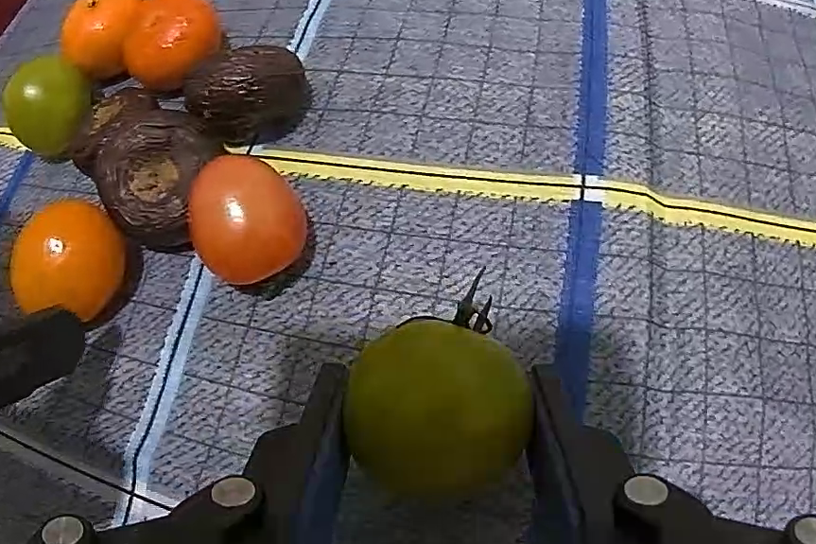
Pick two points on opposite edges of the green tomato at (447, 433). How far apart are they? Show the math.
Real size ≈ 3.4 cm
Endpoints: (400, 323), (473, 494)
Size in pixels = √((473 - 400)² + (494 - 323)²) = 186 px
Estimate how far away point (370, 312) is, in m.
0.149
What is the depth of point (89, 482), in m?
0.130
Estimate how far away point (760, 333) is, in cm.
13.5
